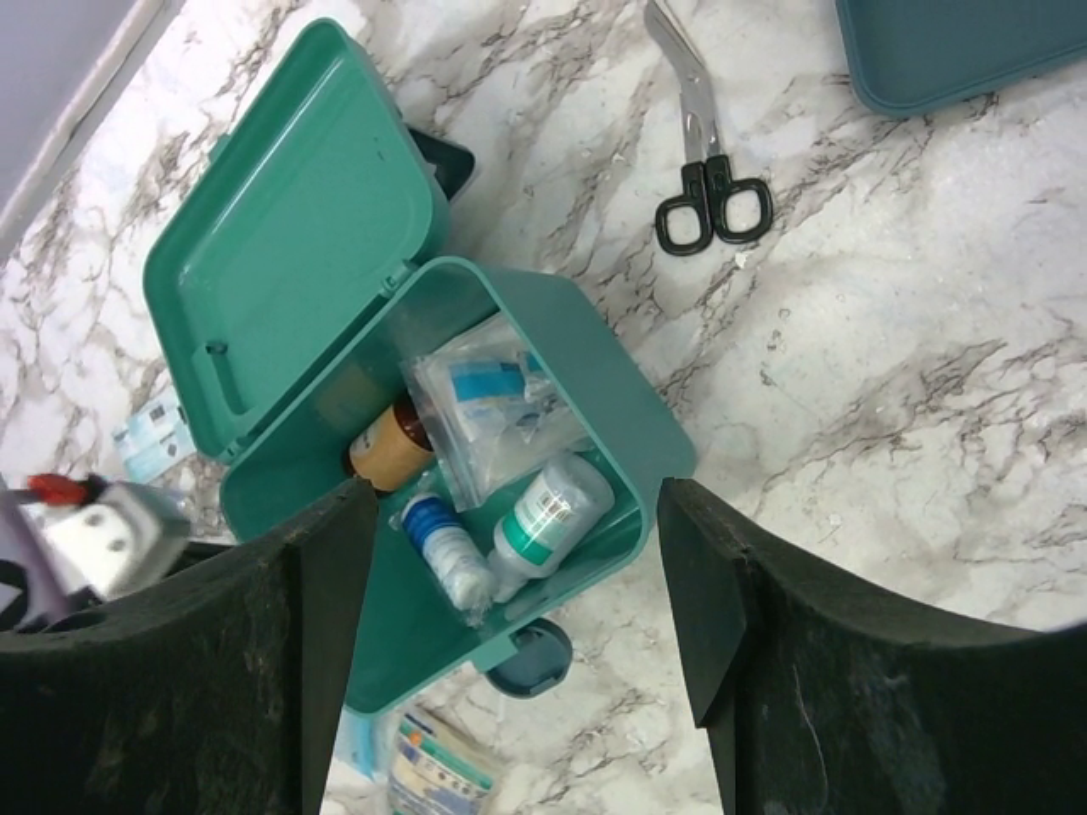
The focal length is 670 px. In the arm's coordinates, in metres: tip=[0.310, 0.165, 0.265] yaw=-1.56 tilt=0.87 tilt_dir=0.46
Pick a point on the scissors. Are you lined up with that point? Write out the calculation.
Scissors: at (710, 185)
Going straight down, the gripper lands at: (731, 392)
Gap right in the image ≈ -0.013 m
Gap up in the image ≈ 0.112 m
Image right, in the arm's axes = (cos(yaw), sin(yaw)) = (cos(-1.56), sin(-1.56)) = (0.011, -1.000)
Image up, in the arm's axes = (-sin(yaw), cos(yaw)) = (1.000, 0.011)
Move = gap right × image right + gap up × image up = -0.013 × (0.011, -1.000) + 0.112 × (1.000, 0.011) = (0.112, 0.014) m
Target = tip + move = (0.310, 0.165) + (0.112, 0.014) = (0.422, 0.179) m
Distance to move = √(0.112² + 0.014²) = 0.113 m
Lined up (within 0.02 m)? 0.113 ≥ 0.02, so no
